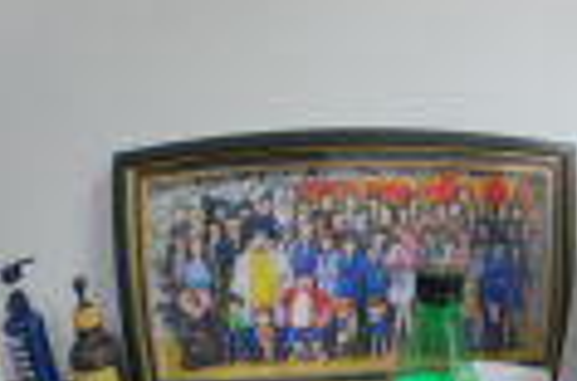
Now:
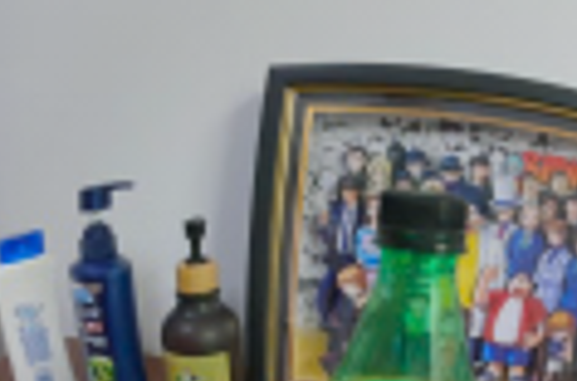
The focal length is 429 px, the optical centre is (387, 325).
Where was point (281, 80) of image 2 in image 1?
[122, 162]
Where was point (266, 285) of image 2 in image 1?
[132, 314]
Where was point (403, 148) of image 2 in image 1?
[211, 198]
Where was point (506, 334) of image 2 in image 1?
[301, 320]
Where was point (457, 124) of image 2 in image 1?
[248, 172]
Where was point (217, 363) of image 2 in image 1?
[109, 375]
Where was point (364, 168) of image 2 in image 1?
[186, 217]
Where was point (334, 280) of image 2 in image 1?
[176, 302]
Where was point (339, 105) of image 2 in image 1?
[165, 173]
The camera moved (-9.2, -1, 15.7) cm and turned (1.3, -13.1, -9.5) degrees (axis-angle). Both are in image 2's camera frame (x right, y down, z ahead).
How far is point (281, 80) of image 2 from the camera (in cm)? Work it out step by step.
Same point in image 1: (122, 162)
Lens distortion: too large to triangulate
Estimated depth ~ 34.0 cm
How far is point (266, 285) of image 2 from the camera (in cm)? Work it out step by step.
Same point in image 1: (132, 314)
Lens distortion: too large to triangulate
Estimated depth ~ 38.8 cm
